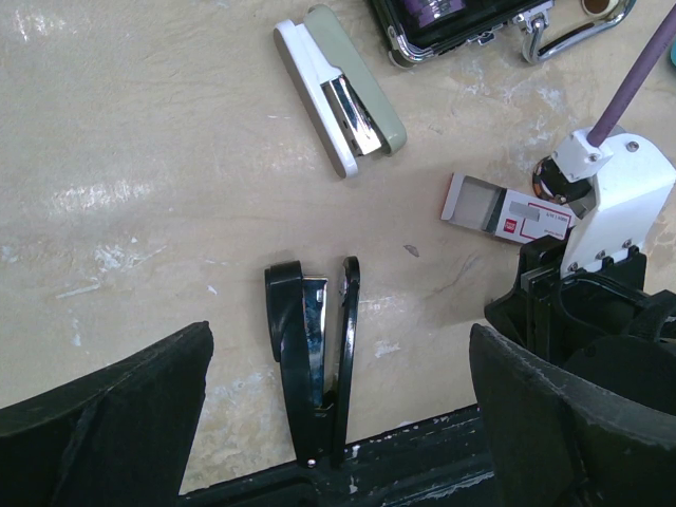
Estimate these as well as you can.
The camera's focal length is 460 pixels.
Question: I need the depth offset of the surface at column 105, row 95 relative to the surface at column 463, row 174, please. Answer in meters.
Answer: -0.058

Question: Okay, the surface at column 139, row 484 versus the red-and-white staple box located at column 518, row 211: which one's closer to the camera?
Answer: surface at column 139, row 484

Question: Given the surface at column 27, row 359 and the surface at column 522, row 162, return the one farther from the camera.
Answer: surface at column 522, row 162

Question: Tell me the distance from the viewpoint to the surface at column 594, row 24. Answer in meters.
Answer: 0.340

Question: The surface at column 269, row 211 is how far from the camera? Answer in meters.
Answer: 0.317

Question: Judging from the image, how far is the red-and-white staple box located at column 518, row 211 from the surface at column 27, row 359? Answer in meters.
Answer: 0.353

